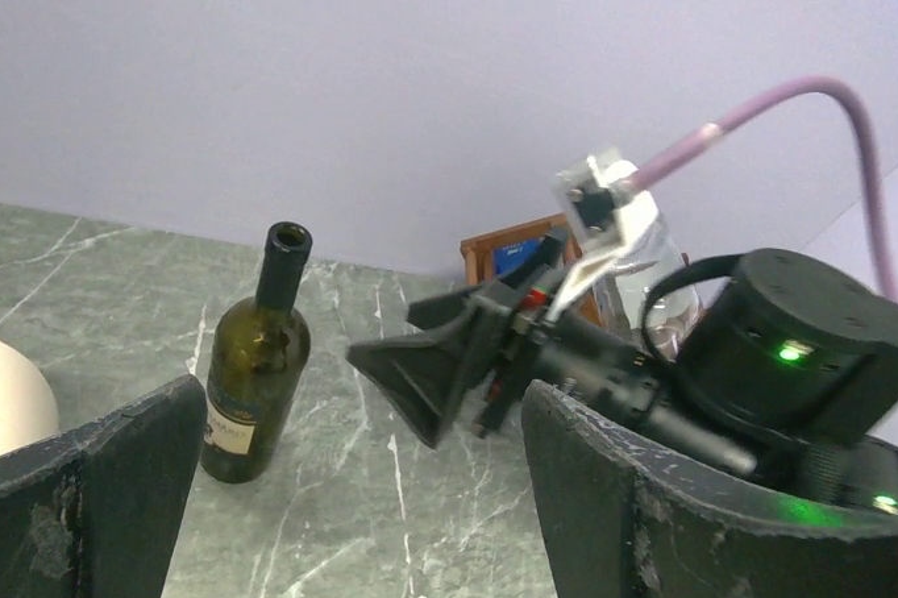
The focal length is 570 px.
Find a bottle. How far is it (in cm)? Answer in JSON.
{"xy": [261, 339], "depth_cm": 41.3}
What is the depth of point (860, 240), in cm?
81.6
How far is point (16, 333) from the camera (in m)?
0.579
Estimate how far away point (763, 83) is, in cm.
66.9
